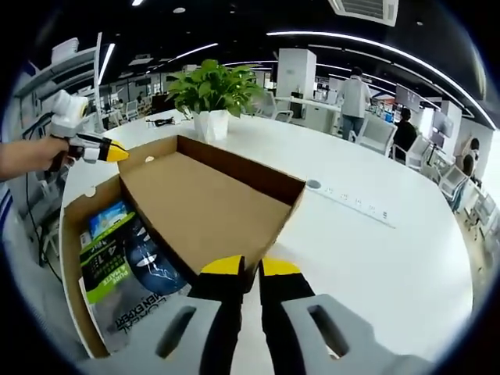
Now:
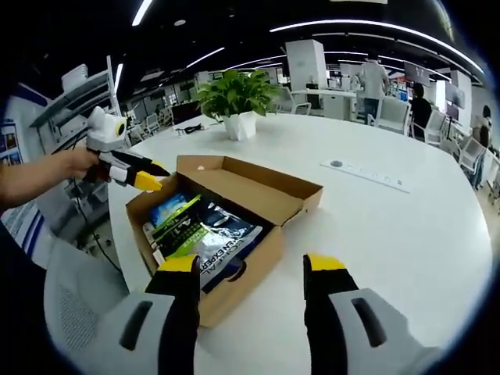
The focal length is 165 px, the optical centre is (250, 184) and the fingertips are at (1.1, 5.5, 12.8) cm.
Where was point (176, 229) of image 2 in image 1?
[100, 256]
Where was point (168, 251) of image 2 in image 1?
[89, 283]
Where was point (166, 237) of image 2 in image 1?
[89, 265]
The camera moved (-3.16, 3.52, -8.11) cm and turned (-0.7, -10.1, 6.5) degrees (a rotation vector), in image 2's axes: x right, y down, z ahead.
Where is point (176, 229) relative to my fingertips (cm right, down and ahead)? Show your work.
Same point in image 1: (100, 256)
Lens distortion: too large to triangulate
Depth by eye ≈ 23.5 cm
Right of the camera ≈ -11.7 cm
Down from the camera ≈ 7.0 cm
Offset = (right, down, depth) - fingertips = (-11.7, 7.0, 23.5) - (1.1, 5.5, 12.8) = (-12.8, 1.5, 10.7) cm
Between the fingers? no
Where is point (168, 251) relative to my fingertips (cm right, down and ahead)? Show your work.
Same point in image 1: (89, 283)
Lens distortion: too large to triangulate
Depth by eye ≈ 20.2 cm
Right of the camera ≈ -11.9 cm
Down from the camera ≈ 9.5 cm
Offset = (right, down, depth) - fingertips = (-11.9, 9.5, 20.2) - (1.1, 5.5, 12.8) = (-13.0, 4.0, 7.4) cm
Between the fingers? no
